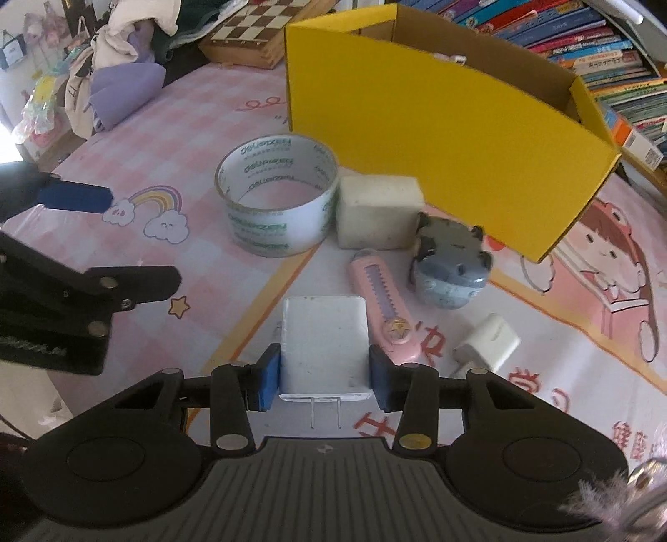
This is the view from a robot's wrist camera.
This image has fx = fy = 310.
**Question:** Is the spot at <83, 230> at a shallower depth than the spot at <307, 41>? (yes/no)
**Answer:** no

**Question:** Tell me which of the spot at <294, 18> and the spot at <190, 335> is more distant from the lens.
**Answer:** spot at <294, 18>

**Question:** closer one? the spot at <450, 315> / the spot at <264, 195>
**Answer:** spot at <450, 315>

